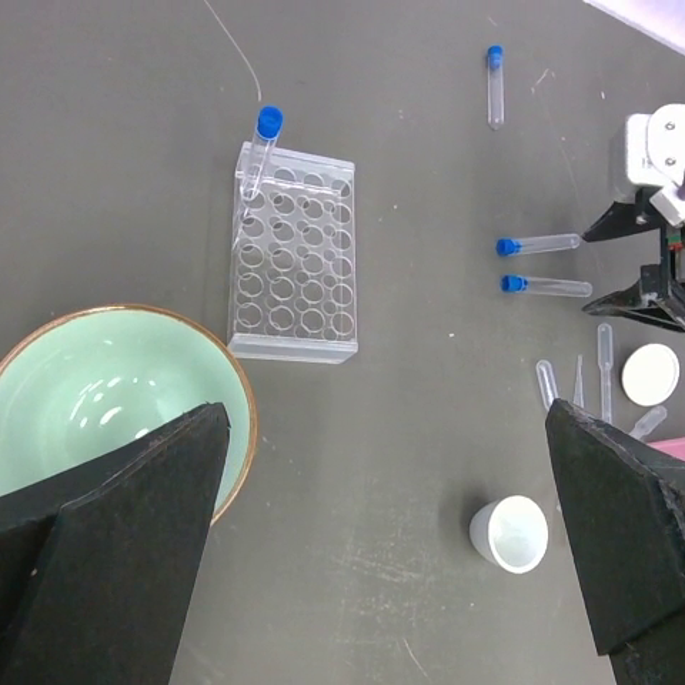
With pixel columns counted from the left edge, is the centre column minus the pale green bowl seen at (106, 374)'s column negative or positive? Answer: positive
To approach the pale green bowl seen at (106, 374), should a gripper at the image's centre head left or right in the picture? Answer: left
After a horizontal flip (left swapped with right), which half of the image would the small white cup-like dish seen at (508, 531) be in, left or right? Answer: left
